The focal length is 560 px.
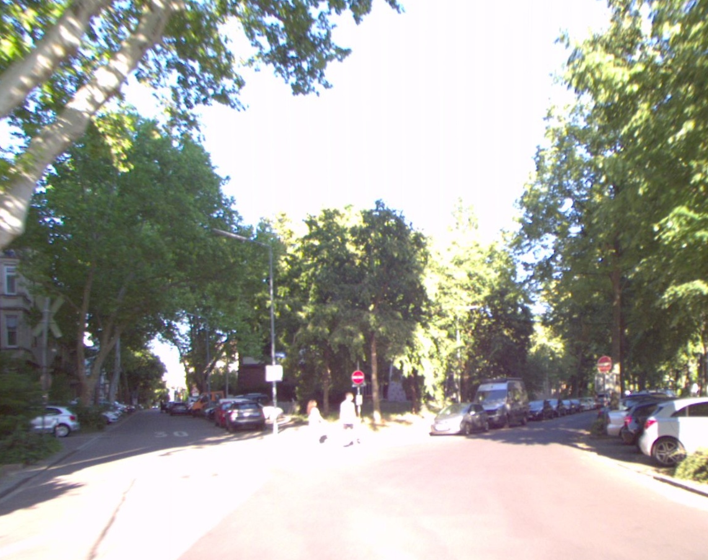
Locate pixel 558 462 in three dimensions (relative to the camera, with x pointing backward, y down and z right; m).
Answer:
(-12.12, 4.14, 4.82)

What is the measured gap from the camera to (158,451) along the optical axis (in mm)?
19061

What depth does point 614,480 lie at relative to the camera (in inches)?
361

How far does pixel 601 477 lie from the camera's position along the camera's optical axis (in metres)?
9.64

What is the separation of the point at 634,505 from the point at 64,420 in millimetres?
26285

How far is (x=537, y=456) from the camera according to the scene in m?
13.4

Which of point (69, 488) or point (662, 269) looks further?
point (69, 488)

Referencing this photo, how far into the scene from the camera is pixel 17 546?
271 inches

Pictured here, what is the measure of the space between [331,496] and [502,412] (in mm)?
20421

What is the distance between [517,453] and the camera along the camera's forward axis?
14.4 m

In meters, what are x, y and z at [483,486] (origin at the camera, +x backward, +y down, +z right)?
(-9.04, 3.49, 2.27)

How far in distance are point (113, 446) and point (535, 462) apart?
1642 cm

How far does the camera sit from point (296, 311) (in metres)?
27.8

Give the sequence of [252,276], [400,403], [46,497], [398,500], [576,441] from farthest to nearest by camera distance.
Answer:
[400,403], [252,276], [576,441], [46,497], [398,500]

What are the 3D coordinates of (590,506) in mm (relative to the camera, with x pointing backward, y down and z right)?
(-7007, 3064, 3303)

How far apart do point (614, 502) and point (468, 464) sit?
16.3 feet

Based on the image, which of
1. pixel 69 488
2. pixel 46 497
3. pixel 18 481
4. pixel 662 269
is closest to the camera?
pixel 662 269

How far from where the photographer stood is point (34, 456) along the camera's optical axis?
1505 cm

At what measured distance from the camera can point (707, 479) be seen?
8.13 meters

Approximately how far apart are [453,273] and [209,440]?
681 inches

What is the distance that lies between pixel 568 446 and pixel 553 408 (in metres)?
24.9

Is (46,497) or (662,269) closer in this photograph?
(662,269)
